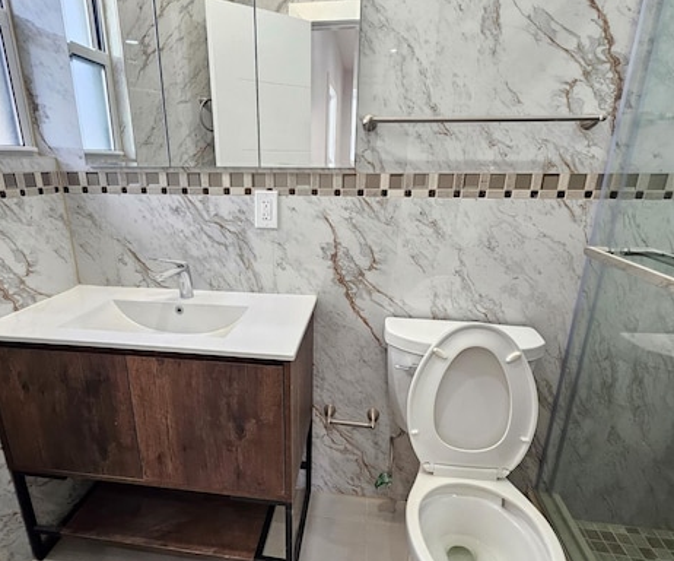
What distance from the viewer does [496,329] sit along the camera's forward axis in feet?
3.95

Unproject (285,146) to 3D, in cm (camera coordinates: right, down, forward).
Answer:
(-18, -44, 135)

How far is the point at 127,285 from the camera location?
1.54 m

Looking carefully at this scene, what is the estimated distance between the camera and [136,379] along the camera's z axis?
110cm

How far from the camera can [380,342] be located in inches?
59.3

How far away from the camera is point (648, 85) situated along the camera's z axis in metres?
1.26

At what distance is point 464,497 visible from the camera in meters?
1.27

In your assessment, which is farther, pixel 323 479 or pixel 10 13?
pixel 323 479

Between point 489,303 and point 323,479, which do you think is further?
point 323,479

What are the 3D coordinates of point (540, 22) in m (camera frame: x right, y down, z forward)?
(0.58, -0.74, 1.24)

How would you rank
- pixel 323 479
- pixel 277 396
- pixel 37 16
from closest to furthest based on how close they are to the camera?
pixel 277 396 < pixel 37 16 < pixel 323 479

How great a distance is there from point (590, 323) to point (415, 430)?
70 cm

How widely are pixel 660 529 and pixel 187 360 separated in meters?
1.48

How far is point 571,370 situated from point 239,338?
1.15m

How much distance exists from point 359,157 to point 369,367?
75cm

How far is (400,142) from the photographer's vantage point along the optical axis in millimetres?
1336

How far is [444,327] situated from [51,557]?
1.60m

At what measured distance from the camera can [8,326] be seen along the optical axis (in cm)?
113

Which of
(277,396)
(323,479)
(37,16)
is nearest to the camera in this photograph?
(277,396)

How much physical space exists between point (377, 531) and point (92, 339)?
4.11 ft

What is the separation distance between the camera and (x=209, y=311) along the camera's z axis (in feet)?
4.54

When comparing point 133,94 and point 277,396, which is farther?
point 133,94

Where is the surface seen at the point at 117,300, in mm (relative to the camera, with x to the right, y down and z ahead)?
(-788, 73, 1407)
